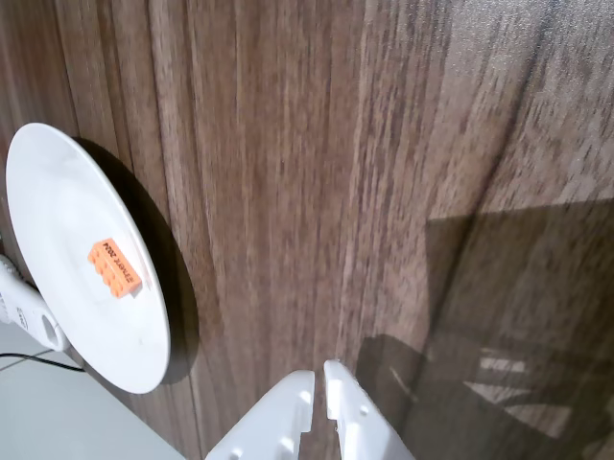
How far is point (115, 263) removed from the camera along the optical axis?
23.0 centimetres

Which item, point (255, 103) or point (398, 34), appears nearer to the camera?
point (398, 34)

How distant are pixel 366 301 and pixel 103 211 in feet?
0.648

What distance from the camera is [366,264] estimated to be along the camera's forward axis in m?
0.128

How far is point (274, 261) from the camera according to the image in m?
0.158

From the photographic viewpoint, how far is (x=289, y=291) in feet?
0.518

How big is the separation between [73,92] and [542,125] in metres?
0.254

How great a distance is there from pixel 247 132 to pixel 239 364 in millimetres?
136

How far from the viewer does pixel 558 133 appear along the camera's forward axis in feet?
0.274

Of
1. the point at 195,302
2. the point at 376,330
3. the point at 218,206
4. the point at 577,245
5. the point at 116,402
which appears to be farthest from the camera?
the point at 116,402

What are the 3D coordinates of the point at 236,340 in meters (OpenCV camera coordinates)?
(-0.026, 0.053, 0.198)

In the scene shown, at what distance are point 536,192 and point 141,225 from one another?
208 millimetres

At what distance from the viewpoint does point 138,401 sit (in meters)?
0.337

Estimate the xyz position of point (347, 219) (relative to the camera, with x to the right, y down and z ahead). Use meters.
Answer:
(0.026, -0.012, 0.127)

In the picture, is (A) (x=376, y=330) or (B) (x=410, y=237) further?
(A) (x=376, y=330)

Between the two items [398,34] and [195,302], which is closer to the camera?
[398,34]

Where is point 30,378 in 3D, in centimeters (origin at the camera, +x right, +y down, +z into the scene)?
(-33.4, 16.9, 44.5)

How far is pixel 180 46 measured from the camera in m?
0.151

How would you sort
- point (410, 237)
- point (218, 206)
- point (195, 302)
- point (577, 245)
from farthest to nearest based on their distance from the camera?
1. point (195, 302)
2. point (218, 206)
3. point (410, 237)
4. point (577, 245)

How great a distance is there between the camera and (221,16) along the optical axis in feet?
0.437

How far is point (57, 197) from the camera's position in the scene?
0.895ft

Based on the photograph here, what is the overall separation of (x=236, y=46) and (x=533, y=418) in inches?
6.76

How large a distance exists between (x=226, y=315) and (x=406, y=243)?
11.8 centimetres
